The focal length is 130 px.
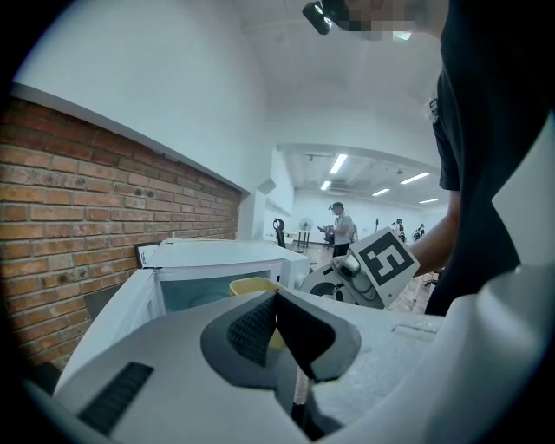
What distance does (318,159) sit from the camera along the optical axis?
3.488 metres

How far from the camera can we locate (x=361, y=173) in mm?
4118

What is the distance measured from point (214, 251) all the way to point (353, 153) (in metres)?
1.920

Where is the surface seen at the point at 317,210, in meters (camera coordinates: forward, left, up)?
(5.095, -1.605, 0.506)

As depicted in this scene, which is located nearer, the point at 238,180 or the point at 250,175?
the point at 238,180

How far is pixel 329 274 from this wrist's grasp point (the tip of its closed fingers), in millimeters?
113

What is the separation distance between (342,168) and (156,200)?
4910 millimetres

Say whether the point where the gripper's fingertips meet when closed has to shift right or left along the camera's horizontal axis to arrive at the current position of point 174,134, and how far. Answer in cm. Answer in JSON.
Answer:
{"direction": "left", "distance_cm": 49.6}

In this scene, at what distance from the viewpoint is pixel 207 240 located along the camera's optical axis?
1.551 feet

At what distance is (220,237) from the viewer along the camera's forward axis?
46.29 inches

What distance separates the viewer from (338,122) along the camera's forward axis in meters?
1.362

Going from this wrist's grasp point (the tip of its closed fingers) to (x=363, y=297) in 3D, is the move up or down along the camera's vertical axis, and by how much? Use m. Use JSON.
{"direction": "down", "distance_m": 0.053}

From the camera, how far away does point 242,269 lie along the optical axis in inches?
12.17

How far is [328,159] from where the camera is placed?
3.384 m

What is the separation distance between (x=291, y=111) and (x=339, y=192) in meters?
4.172

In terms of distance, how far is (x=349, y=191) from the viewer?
15.942 ft

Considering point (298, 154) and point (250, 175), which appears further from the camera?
point (298, 154)

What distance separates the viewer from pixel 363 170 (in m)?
3.867

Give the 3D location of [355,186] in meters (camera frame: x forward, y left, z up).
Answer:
(4.780, -3.150, 1.506)

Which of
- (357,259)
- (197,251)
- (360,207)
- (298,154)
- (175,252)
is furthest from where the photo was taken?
(360,207)

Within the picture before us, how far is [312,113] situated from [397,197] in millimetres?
5634

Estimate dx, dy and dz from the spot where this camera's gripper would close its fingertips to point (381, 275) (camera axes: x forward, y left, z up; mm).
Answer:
(24, -123, -13)

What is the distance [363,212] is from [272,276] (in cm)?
567.7

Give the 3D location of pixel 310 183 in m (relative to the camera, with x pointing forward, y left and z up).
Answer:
(4.949, -1.270, 1.557)

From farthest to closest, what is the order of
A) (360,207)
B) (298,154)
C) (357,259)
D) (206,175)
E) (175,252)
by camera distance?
1. (360,207)
2. (298,154)
3. (206,175)
4. (175,252)
5. (357,259)

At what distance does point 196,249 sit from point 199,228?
640mm

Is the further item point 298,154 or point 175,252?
point 298,154
